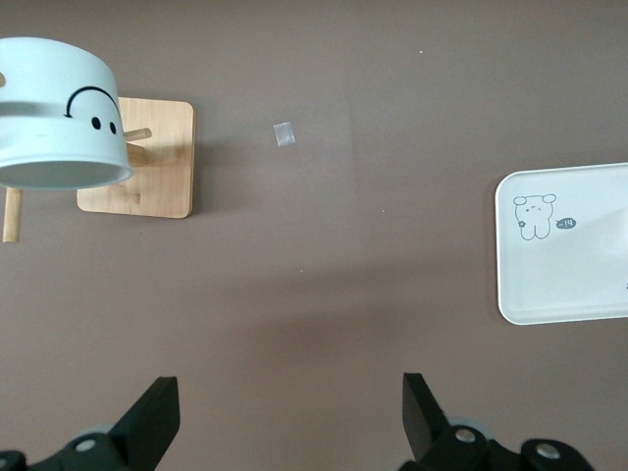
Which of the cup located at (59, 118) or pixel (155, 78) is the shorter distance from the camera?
cup located at (59, 118)
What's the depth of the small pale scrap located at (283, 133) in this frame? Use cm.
53
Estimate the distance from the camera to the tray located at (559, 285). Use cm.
54
